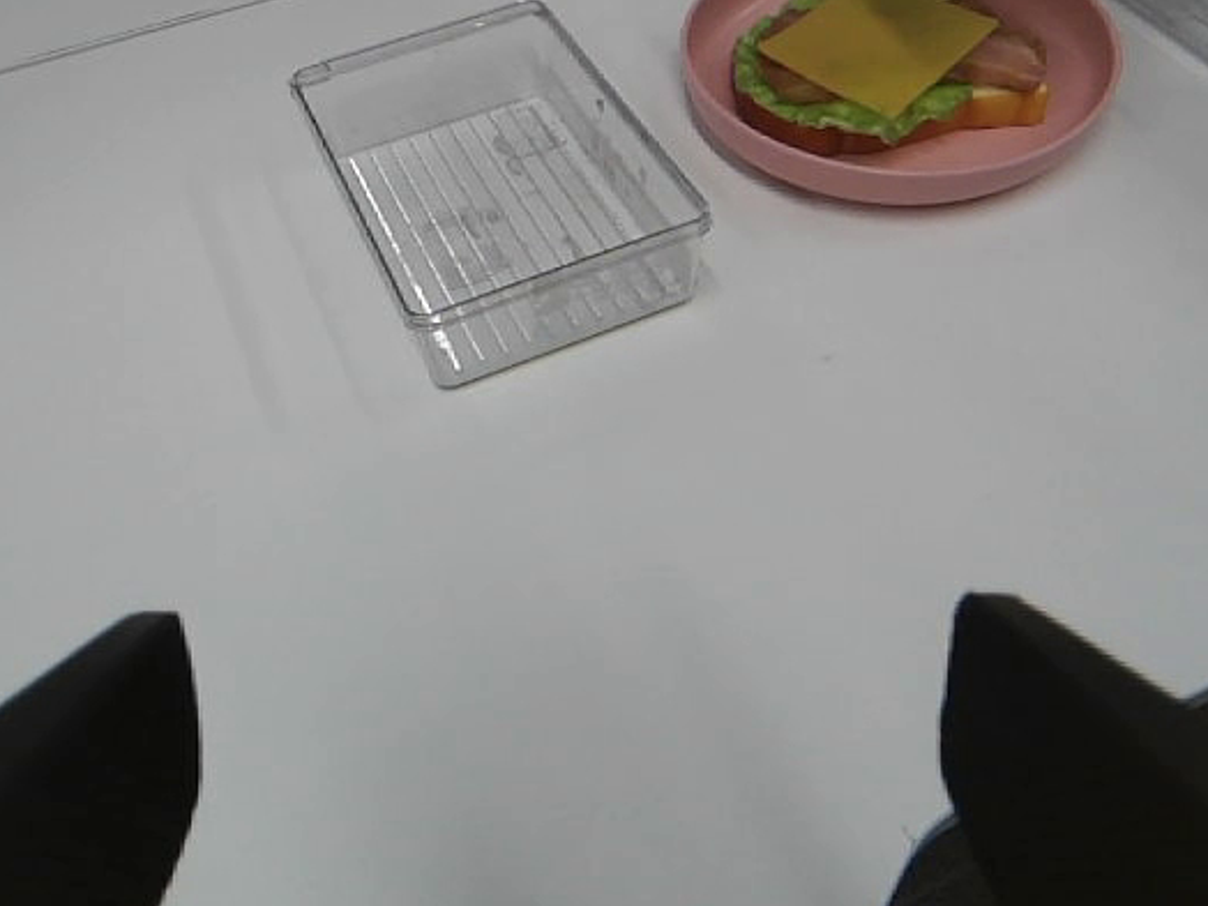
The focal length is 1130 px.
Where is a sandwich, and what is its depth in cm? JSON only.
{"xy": [978, 70], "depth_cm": 54.7}
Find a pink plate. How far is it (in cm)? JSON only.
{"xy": [974, 162], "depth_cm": 53.9}
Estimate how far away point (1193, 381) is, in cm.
45.4
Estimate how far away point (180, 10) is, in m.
0.688
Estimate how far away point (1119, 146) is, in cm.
54.9
